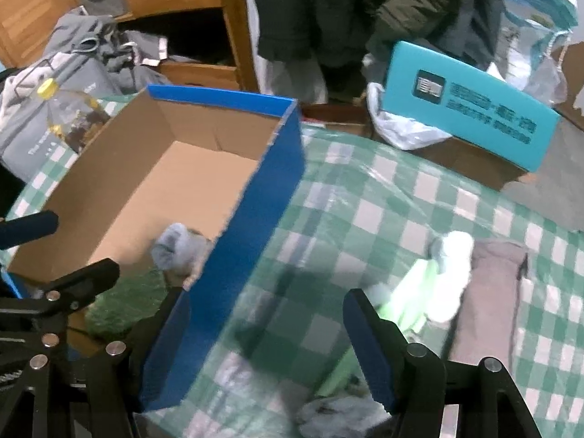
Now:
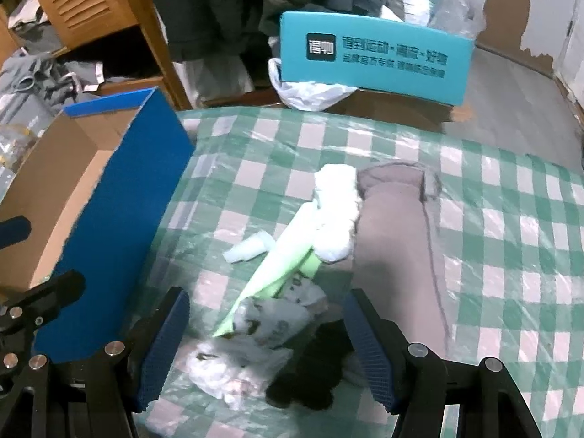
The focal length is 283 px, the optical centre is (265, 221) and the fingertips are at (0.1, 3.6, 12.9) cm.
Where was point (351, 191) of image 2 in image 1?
[468, 260]
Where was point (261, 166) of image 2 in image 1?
[379, 210]
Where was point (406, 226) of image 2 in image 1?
[502, 300]
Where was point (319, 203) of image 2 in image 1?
[442, 268]
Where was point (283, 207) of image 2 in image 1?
[397, 258]
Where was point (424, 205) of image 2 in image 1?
[518, 283]
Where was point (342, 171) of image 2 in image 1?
[464, 239]
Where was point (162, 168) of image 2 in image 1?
[278, 190]
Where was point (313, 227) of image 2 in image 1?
[429, 288]
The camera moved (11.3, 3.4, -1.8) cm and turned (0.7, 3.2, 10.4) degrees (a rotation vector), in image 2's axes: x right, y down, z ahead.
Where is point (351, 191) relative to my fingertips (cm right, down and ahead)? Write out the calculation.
Same point in image 1: (468, 260)
Lens distortion: too large to triangulate
Depth by eye ≈ 25.6 cm
Right of the camera ≈ 8.1 cm
Down from the camera ≈ -2.8 cm
Offset = (right, down, depth) − fingertips = (8.1, -2.8, 25.6) − (0.1, 3.6, 12.9) = (8.0, -6.4, 12.7) cm
Is that point where the fingertips would close? no
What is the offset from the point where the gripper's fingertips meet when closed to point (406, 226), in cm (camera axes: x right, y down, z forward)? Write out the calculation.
Same point in image 1: (502, 300)
Lens distortion: too large to triangulate
Depth by eye ≈ 22.9 cm
Right of the camera ≈ 12.5 cm
Down from the camera ≈ 0.4 cm
Offset = (right, down, depth) − fingertips = (12.5, 0.4, 22.9) − (0.1, 3.6, 12.9) = (12.4, -3.2, 10.0) cm
Is that point where the fingertips would close? no
